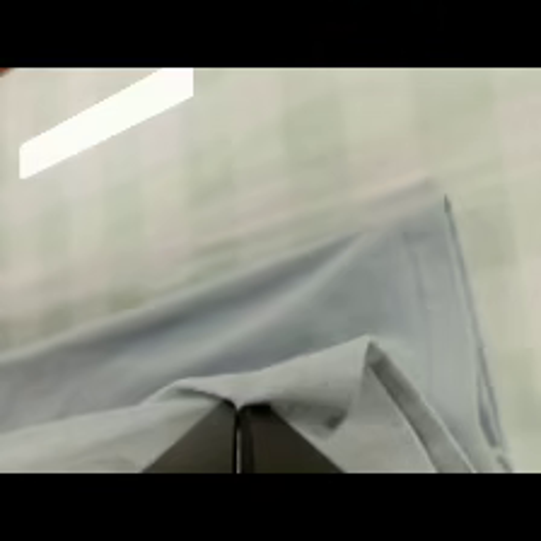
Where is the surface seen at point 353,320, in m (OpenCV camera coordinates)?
(0.065, 0.011, 0.304)

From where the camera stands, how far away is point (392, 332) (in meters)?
0.292

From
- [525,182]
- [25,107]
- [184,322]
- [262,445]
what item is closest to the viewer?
[262,445]

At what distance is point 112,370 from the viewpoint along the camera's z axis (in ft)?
1.260

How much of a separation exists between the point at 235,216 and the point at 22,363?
0.203 m

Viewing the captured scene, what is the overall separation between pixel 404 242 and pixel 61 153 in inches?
11.51

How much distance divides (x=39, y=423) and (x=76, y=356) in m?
0.059

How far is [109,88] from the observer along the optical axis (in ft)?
1.395

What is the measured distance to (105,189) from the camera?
1.378ft

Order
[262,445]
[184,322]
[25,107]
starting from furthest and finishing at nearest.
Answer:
1. [25,107]
2. [184,322]
3. [262,445]

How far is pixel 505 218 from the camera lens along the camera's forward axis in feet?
0.884

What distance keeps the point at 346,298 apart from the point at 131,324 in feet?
0.505

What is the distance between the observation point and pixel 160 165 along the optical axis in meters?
0.391

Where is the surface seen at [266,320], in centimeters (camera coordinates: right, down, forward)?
(1.9, 1.2, 32.8)

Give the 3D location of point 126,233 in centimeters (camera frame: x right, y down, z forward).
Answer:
(-7.9, -4.9, 40.5)

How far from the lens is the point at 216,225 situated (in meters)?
0.362

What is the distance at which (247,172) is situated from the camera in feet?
1.153

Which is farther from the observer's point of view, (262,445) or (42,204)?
(42,204)

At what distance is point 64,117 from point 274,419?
371mm

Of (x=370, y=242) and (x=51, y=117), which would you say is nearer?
(x=370, y=242)

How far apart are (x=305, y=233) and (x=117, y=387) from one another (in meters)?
0.167

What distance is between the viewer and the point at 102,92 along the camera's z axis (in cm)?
42.9
